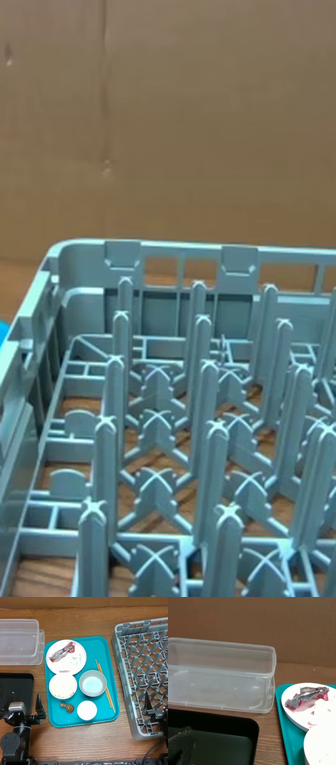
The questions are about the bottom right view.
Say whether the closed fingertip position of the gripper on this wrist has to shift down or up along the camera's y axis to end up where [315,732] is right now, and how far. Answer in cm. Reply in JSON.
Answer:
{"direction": "down", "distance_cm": 5.7}

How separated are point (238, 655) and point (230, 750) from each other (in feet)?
0.913

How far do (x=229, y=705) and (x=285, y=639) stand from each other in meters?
0.353

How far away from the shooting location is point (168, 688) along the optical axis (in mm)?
352

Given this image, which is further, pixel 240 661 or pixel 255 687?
pixel 240 661

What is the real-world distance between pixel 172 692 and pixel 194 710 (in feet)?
0.205

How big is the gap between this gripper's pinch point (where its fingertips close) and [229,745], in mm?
204

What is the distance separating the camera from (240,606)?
0.535m

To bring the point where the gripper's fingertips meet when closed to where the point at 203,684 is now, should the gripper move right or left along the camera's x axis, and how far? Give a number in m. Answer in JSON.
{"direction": "left", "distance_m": 0.108}

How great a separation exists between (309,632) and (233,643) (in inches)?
11.27

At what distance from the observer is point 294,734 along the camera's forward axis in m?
0.297

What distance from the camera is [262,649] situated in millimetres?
441

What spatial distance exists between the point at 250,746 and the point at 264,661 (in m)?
0.259

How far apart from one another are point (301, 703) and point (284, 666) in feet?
0.880

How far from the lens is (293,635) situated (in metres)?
0.554

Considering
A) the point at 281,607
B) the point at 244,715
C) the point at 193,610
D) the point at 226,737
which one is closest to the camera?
the point at 226,737

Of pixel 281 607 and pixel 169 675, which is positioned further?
pixel 281 607

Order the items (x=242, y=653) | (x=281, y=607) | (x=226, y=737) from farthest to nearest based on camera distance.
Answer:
(x=281, y=607)
(x=242, y=653)
(x=226, y=737)

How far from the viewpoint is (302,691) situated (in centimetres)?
34.5

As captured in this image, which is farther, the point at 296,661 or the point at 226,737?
the point at 296,661

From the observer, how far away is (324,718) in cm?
32.9

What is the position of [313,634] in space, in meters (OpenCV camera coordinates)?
(0.227, -0.172, 0.539)

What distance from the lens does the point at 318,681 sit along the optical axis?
0.483 metres

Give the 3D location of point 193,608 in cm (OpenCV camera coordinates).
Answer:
(-20.7, -26.3, 56.6)

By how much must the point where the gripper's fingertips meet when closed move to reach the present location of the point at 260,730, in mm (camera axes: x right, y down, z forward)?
(9, 67, 212)

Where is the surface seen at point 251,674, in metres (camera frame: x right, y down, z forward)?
(-0.001, -0.012, 0.289)

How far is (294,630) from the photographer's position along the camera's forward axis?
0.545 m
